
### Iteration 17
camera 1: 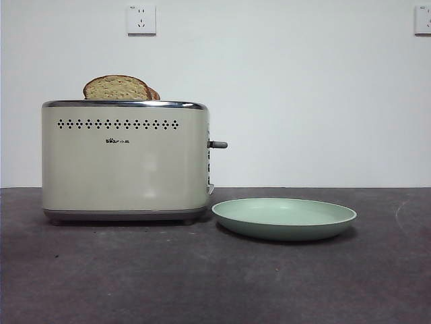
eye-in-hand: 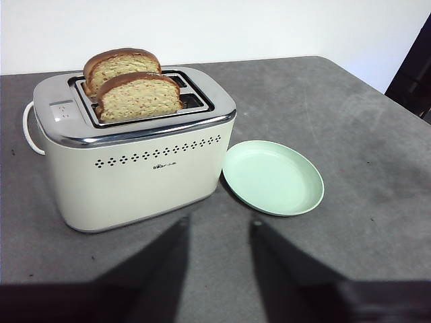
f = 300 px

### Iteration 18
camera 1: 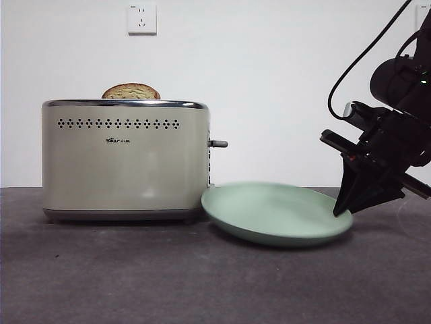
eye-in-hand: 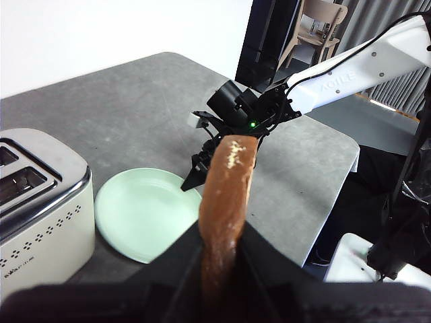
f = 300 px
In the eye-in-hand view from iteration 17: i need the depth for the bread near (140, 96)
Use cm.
36.3 cm
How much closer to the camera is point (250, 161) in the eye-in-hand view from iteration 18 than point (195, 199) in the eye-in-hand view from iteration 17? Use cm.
39.0 cm
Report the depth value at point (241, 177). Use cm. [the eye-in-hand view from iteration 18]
10.5 cm
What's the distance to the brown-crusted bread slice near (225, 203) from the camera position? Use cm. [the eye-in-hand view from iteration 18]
10.0 cm
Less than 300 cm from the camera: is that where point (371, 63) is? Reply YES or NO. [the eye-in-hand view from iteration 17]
YES
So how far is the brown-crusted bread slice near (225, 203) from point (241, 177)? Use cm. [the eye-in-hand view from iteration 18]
1.1 cm
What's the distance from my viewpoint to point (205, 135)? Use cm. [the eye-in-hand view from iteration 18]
80.0 cm
